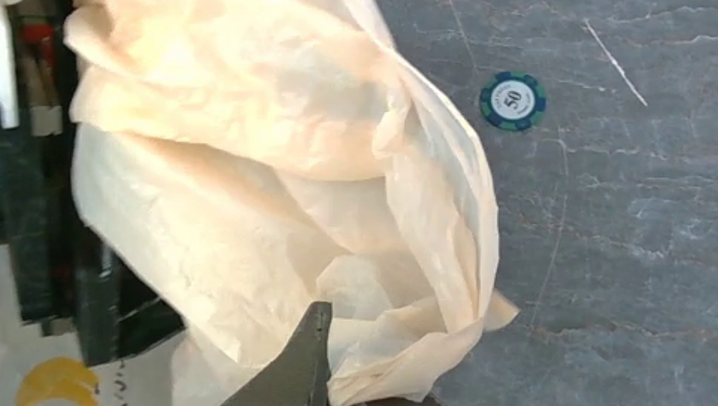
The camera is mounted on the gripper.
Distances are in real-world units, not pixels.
Query: Kindly provide the distance between the point at (232, 247) and the point at (423, 393). Round it.
Result: 7 centimeters
Query: How far would I have to move to get from the point at (173, 324) to the point at (562, 200) in a straight line? Round it.
Result: 25 centimeters
Query: The point at (173, 324) is it farther from camera than the point at (373, 154)?
Result: Yes
Query: How much farther into the scene does the point at (562, 200) lie than the point at (423, 393)? Round it.
Result: 30 centimeters
